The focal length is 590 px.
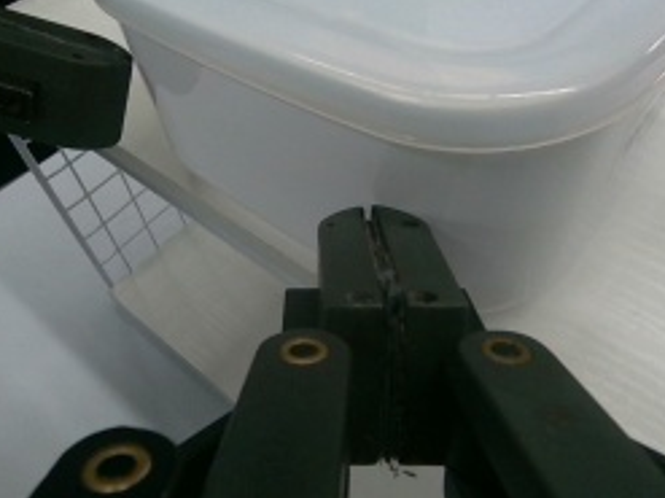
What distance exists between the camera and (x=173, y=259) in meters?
0.395

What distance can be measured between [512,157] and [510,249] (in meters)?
0.019

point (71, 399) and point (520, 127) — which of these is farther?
point (71, 399)

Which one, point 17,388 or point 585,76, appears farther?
point 17,388

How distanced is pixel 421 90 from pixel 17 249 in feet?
1.406

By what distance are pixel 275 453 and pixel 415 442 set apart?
0.033 metres

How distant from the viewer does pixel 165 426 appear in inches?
13.36

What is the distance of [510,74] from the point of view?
0.081 meters

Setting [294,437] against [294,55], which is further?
[294,55]

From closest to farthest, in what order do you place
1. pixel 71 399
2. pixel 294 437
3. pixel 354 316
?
pixel 294 437, pixel 354 316, pixel 71 399

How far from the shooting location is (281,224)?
0.161m

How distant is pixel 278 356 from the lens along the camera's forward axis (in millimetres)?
70

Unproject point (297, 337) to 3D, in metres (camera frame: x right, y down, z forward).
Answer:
(-0.004, 0.011, 0.073)

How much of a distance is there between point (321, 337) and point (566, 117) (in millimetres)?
46

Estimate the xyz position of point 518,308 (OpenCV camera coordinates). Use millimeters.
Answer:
(48, 15, 153)

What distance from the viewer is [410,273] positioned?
8.6 cm

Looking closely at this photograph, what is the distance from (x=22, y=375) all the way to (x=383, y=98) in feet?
1.195

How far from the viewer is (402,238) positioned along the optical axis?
0.096m

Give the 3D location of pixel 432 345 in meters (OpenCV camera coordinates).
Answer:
(0.013, 0.013, 0.079)

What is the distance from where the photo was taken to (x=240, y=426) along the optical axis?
2.29 inches

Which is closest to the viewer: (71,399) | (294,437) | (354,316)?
(294,437)

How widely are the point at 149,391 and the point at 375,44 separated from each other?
1.026 feet

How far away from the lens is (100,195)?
459mm
